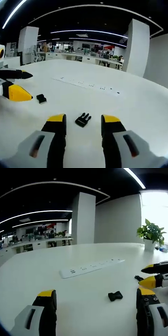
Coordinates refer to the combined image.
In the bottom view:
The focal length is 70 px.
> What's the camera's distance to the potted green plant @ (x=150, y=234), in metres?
Roughly 0.506 metres
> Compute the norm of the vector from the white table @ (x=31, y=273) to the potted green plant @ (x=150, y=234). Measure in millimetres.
Roughly 942 millimetres
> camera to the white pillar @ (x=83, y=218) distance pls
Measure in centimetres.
Roughly 273.7 centimetres
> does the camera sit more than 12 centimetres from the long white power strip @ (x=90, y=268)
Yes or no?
Yes
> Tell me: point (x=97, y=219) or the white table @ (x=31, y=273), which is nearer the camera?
The white table @ (x=31, y=273)
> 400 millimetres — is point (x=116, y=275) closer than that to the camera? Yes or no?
Yes
